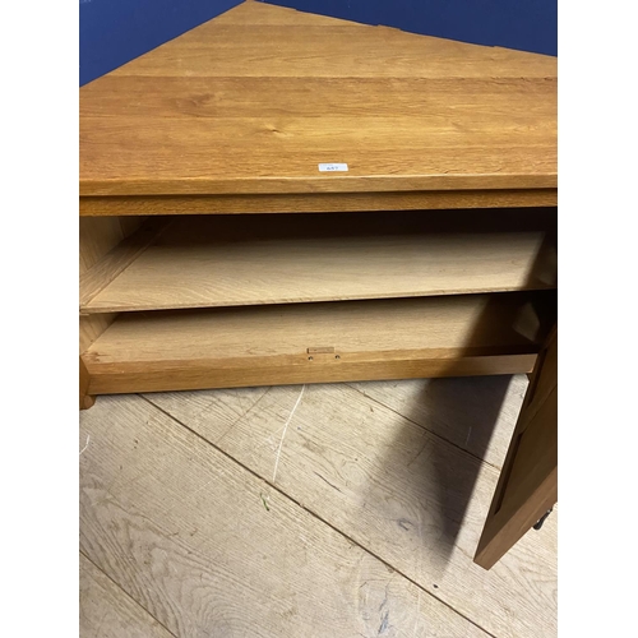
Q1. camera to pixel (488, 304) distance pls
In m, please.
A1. 1.661 m.

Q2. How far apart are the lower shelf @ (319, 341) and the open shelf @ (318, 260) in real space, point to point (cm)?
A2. 16.8 cm.

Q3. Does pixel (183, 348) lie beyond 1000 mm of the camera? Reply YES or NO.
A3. YES.

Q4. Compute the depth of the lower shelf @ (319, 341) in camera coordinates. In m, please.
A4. 1.621 m.

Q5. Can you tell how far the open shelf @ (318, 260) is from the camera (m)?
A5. 1.531 m.

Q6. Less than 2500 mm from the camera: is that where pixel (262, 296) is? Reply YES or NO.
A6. YES.

